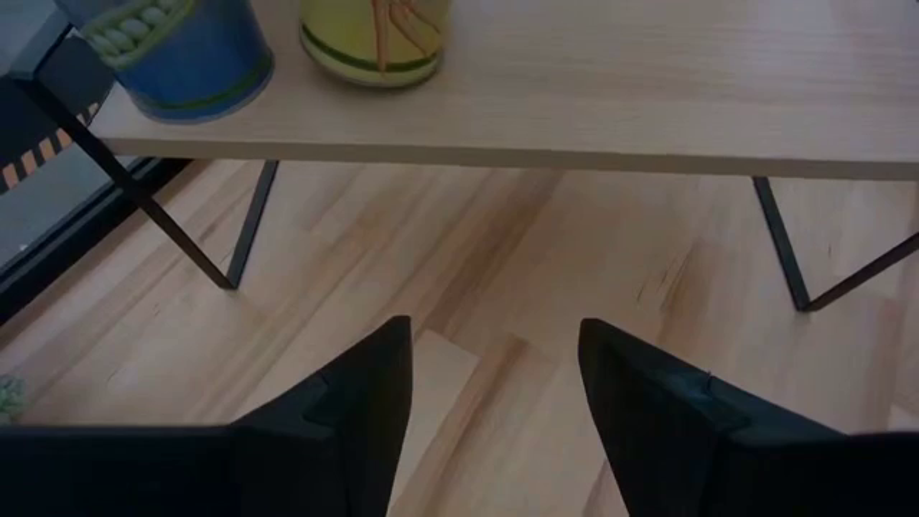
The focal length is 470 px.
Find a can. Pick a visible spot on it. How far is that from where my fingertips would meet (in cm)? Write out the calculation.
Where the fingertips would meet: pixel (505, 344), depth ≈ 11.0 cm
Can: pixel (371, 40), depth ≈ 18.7 cm
Ahead = object depth - fingertip depth = 18.7 - 11.0 = 7.7 cm
Right of the fingertips ≈ -4.7 cm
Down from the fingertips ≈ -10.9 cm
Distance = √(ahead² + right² + down²) = √(7.7² + (-4.7)² + (-10.9)²) = 14.1 cm
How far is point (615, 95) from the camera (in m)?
0.210
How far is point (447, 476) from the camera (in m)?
0.268
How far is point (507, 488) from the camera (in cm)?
26.4
